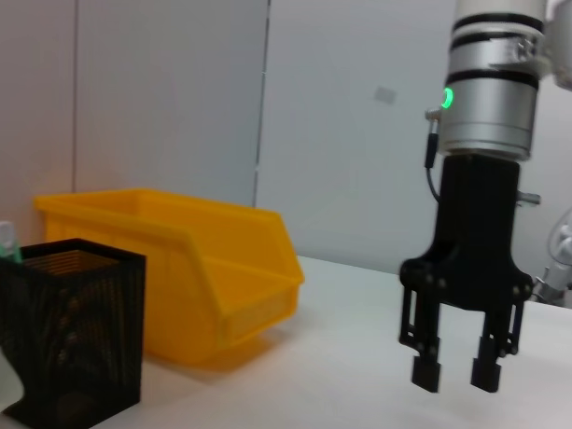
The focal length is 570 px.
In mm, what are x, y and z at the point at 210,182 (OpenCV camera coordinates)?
(-110, -47, 830)

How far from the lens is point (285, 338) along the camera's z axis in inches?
22.20

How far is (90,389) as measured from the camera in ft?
1.224

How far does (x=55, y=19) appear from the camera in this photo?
0.535m

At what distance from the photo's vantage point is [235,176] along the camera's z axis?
0.902m

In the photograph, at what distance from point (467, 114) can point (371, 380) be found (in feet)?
0.805

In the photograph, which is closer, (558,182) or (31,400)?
(31,400)

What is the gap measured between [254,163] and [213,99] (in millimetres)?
175

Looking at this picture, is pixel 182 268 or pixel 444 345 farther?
pixel 444 345

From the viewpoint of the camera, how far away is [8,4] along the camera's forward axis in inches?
19.21

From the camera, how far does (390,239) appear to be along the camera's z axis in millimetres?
887

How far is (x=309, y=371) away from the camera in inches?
19.40

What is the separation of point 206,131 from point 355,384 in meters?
0.451

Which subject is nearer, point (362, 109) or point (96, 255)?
point (96, 255)

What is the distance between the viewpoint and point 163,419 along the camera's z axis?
1.300 ft

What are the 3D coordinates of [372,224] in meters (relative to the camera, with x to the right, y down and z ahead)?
(0.137, 0.015, 0.896)

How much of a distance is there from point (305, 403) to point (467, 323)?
0.962 ft

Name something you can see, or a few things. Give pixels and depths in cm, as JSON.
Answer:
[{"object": "trash can", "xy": [193, 269], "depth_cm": 44.6}]
